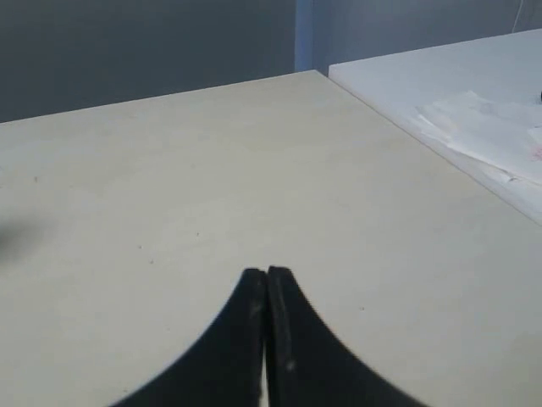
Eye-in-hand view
the spot at pixel (472, 288) compared to the spot at pixel (107, 47), nearer: spot at pixel (472, 288)
the spot at pixel (424, 233) z-depth (inches): 15
range offset the spot at pixel (446, 353) behind the spot at pixel (269, 323) (inches): 7
